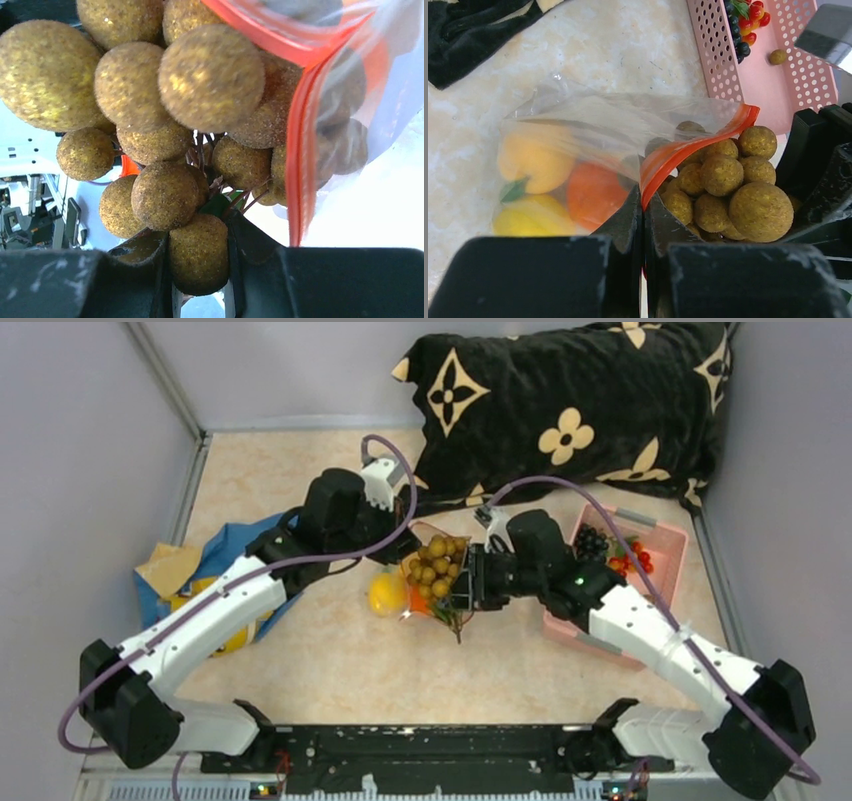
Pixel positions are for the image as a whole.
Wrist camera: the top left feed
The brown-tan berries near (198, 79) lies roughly 9.4 cm from the fingertips.
